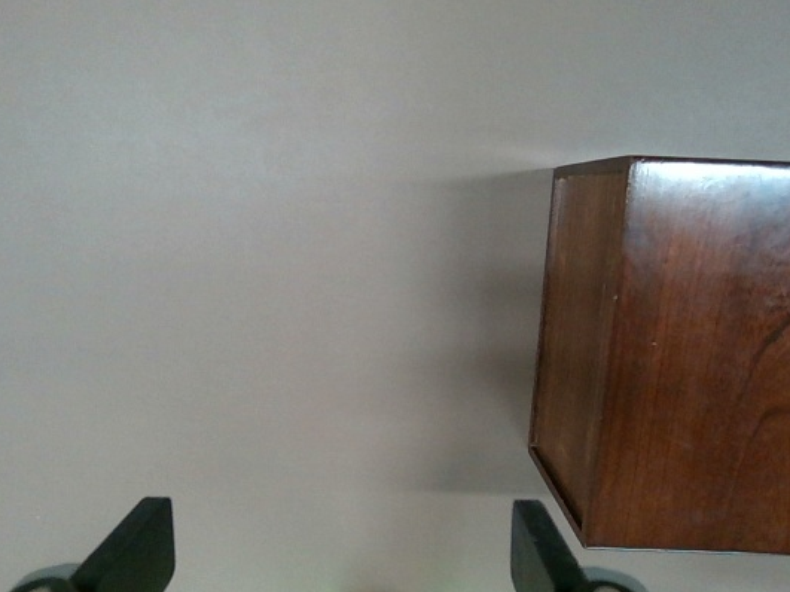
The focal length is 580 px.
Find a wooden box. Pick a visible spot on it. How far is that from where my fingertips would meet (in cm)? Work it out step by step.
Where the fingertips would meet: at (341, 530), depth ≈ 16.4 cm
Wooden box: at (692, 406), depth ≈ 48.9 cm
Ahead = object depth - fingertip depth = 48.9 - 16.4 = 32.5 cm
Right of the fingertips ≈ 27.8 cm
Down from the fingertips ≈ 1.8 cm
Distance = sqrt(ahead^2 + right^2 + down^2) = sqrt(32.5^2 + 27.8^2 + 1.8^2) = 42.8 cm
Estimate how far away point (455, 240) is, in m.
0.675
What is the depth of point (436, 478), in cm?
73.3
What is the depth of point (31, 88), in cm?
64.7
